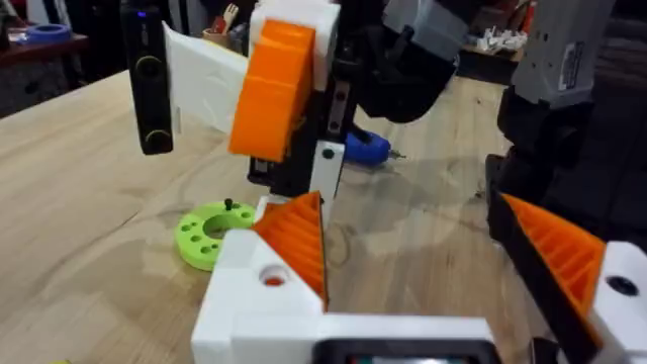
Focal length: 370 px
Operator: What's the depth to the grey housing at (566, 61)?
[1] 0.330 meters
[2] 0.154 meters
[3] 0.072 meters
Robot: [1]
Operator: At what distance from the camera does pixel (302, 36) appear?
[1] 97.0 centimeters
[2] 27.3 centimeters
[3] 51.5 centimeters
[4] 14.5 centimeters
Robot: [4]
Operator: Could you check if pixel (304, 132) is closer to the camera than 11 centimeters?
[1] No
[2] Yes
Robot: [1]
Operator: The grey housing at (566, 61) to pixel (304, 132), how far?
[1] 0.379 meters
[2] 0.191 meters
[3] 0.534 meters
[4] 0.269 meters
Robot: [4]
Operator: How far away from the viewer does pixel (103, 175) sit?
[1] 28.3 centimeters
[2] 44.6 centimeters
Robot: [2]
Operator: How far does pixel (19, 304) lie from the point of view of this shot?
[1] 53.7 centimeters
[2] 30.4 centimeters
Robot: [2]
